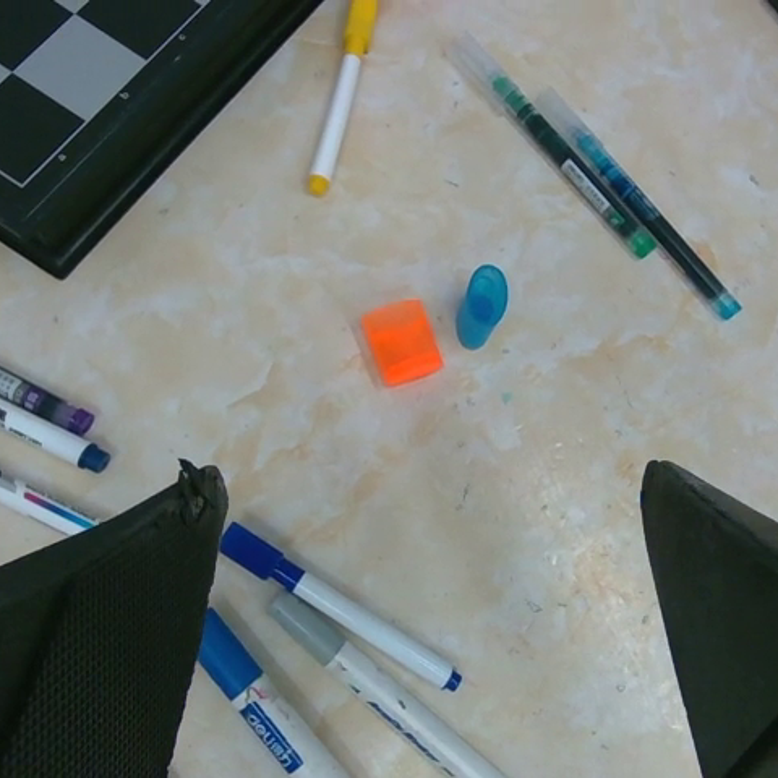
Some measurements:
(1) In the actual world, the teal pen at (553, 106) is how far from the blue cap at (227, 663)?
Solution: 28.8 cm
(2) please estimate depth for the orange block at (399, 336)
Solution: 28.9 cm
(3) To grasp the orange block at (399, 336), what opening width is needed?
Solution: 2.6 cm
(4) Which lies at the greater depth: the green pen at (470, 57) or the blue cap at (227, 663)?
Solution: The green pen
